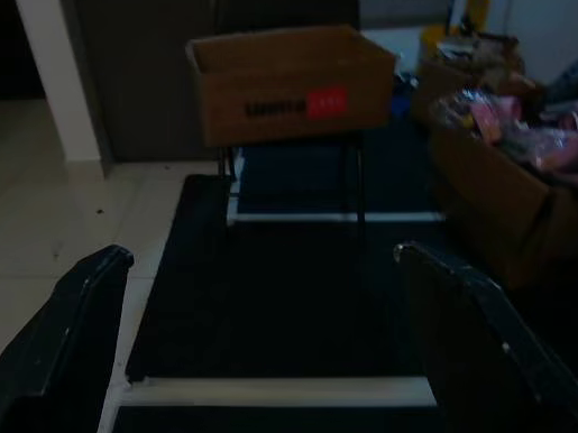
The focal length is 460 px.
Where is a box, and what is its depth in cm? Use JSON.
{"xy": [289, 83], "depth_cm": 95.4}
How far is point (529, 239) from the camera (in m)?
1.00
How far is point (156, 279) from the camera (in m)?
1.23
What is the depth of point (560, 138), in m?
1.00
